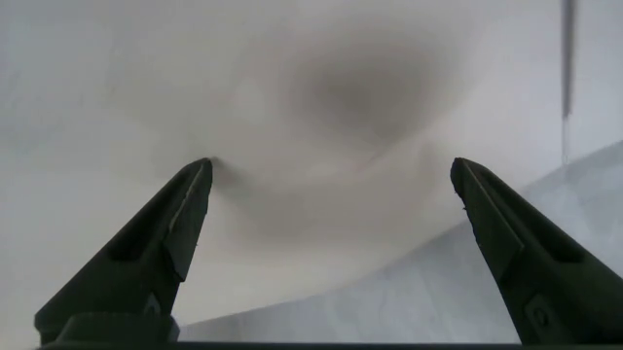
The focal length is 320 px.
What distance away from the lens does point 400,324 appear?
2.146 feet

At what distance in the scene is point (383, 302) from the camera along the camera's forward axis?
0.68 meters

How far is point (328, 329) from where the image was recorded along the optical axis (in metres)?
0.76

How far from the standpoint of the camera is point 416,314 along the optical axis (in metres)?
0.64

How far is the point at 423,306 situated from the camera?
2.059 feet

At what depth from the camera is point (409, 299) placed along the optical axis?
2.117 feet

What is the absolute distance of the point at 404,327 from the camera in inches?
25.58
